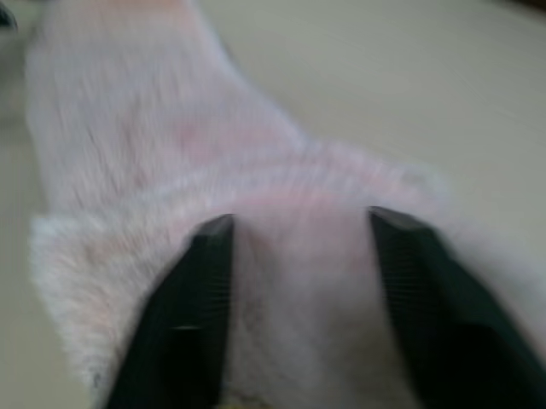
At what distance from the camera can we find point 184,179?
0.396ft

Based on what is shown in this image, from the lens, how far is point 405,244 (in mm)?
79

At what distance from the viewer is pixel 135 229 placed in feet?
0.342

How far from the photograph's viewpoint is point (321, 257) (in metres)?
0.104

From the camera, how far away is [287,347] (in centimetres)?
8.9

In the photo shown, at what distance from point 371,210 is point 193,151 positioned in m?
0.074

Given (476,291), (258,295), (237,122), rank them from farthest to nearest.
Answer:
(237,122) > (258,295) > (476,291)

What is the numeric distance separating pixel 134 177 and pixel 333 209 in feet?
0.239

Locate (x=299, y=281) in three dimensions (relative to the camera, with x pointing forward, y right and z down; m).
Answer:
(0.100, 0.009, 0.023)

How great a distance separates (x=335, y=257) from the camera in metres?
0.103

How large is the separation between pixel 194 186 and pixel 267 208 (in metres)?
0.028

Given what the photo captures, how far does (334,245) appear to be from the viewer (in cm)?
10.5

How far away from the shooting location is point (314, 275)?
10.1 centimetres

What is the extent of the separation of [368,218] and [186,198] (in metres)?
0.059

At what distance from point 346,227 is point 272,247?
24 millimetres

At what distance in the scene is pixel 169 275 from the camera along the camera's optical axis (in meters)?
0.073

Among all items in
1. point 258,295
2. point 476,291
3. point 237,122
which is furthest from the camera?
point 237,122

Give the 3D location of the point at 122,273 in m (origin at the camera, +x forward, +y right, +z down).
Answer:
(0.095, -0.041, 0.020)

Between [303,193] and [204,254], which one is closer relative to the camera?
[204,254]

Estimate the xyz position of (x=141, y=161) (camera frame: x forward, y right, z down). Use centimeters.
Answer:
(12.9, -4.9, -1.7)

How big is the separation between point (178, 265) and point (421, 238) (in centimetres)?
5.5

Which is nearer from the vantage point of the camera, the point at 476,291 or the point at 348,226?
the point at 476,291

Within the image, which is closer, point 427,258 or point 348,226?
point 427,258
